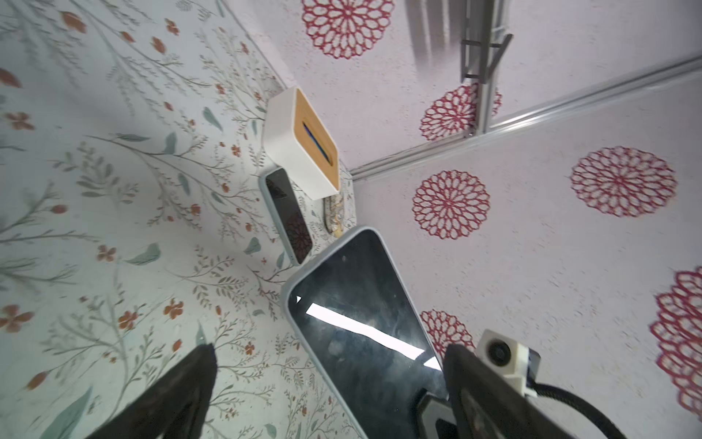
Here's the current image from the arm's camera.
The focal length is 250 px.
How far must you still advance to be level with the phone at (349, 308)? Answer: ~4.2cm
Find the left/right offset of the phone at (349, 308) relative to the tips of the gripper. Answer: right: 0.9cm
